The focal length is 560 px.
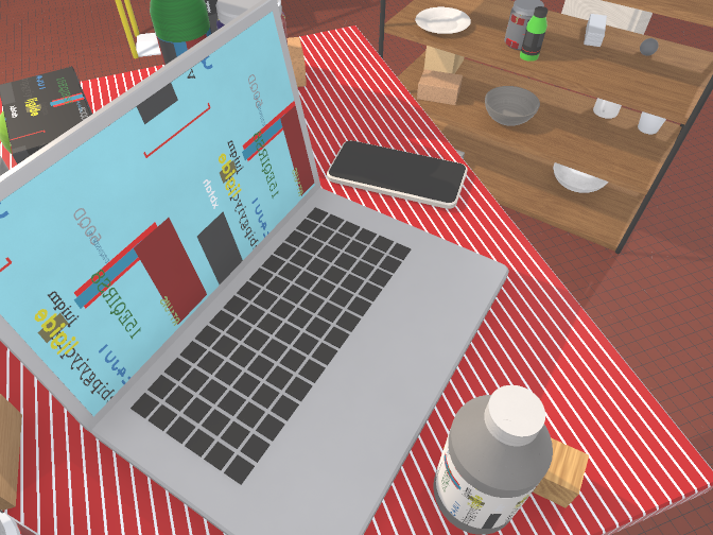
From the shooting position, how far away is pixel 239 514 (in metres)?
0.38

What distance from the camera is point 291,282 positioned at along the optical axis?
514mm

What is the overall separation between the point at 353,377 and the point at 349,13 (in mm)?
2355

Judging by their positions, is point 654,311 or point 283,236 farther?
point 654,311

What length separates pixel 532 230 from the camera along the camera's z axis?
1.64 m

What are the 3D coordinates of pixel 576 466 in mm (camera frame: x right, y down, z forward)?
(151, 137, 392)

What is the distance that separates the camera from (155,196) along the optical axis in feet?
1.35

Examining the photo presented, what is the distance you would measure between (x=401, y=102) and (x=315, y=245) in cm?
27.6

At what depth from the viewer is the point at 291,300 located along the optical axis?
0.50 m

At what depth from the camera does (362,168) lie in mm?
623

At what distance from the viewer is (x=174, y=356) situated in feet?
1.52

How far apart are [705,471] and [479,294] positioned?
0.21m

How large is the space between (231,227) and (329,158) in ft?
0.64

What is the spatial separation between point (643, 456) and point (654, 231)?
138.6 centimetres

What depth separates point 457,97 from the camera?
5.433 feet

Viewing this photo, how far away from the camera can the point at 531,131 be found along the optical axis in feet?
5.13

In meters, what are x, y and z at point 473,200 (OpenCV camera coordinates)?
(0.125, -0.072, 0.603)

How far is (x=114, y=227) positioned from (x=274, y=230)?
186 millimetres

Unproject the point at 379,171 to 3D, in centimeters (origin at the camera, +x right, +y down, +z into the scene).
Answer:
(2.5, -10.6, 62.0)
